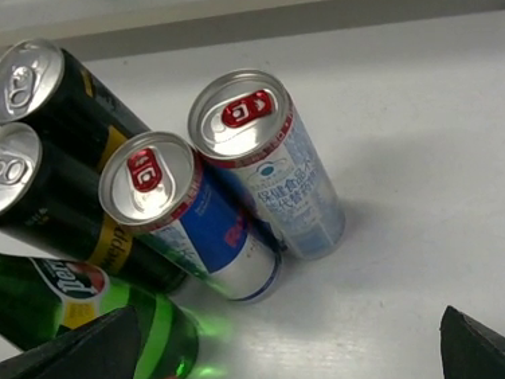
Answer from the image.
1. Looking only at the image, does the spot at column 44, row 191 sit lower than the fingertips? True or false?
false
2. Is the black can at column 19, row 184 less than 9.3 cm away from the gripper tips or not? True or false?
false
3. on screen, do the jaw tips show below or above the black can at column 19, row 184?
below
